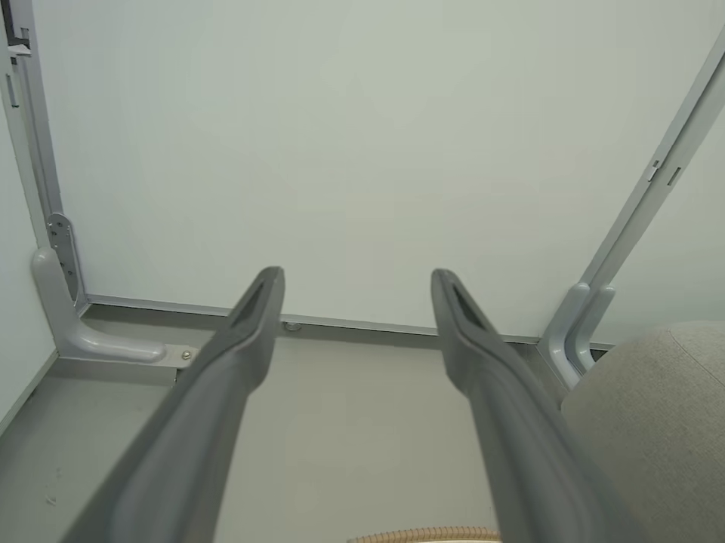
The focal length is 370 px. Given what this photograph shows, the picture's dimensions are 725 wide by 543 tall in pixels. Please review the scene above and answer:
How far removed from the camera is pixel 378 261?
70.0 cm

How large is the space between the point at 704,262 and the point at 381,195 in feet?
2.430

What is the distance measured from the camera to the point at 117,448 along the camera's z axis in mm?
528

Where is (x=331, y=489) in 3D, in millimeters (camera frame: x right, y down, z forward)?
(-48, 343, 553)

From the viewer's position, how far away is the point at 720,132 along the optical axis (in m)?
0.641

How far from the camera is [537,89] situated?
1.883 ft

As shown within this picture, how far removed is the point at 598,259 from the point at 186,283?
82.7 cm

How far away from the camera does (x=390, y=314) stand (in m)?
0.773

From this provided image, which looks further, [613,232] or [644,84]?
[613,232]

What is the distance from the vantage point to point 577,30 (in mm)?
535

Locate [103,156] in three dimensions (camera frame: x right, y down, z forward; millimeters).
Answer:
(-403, -181, 547)

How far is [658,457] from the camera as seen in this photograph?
443 millimetres

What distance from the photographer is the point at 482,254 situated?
71.9cm

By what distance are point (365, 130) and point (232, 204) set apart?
9.76 inches

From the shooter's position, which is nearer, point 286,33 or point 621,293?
point 286,33

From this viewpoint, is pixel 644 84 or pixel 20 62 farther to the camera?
pixel 644 84

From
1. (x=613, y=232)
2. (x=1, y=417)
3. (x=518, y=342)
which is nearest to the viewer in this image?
(x=1, y=417)

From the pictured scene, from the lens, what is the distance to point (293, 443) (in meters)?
0.607

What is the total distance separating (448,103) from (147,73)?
439 millimetres

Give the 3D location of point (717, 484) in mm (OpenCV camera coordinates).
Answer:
(390, 233, 378)

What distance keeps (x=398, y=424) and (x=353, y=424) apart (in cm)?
8.9

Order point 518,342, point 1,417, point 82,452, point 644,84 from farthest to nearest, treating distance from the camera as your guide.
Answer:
point 518,342
point 644,84
point 82,452
point 1,417

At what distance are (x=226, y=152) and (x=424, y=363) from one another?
0.601 meters
